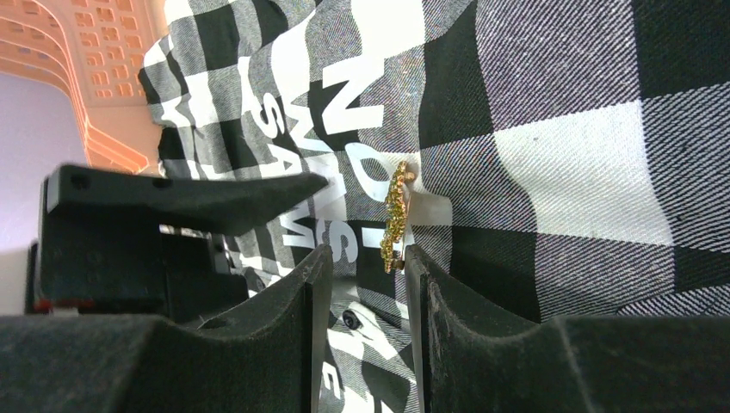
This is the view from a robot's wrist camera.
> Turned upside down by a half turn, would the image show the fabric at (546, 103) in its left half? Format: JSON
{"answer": "yes"}
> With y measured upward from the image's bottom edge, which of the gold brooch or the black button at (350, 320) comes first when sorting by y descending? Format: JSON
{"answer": "the gold brooch"}
